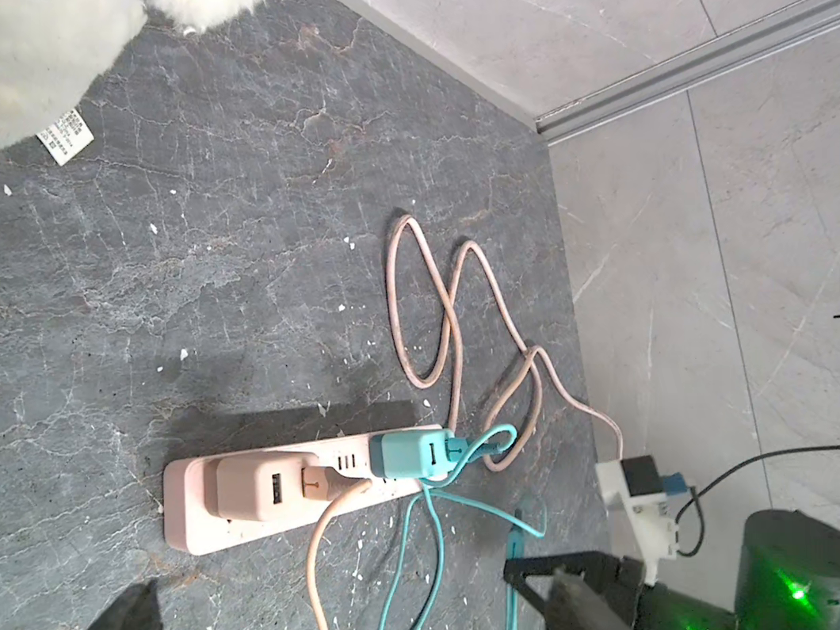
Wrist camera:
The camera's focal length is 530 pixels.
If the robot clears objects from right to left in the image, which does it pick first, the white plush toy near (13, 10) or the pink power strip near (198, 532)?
The pink power strip.

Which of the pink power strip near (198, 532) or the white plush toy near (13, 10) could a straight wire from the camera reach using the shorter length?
The white plush toy.

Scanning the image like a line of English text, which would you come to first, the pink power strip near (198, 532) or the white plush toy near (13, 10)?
The white plush toy.

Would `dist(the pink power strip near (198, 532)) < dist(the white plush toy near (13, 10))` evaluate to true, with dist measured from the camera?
No.

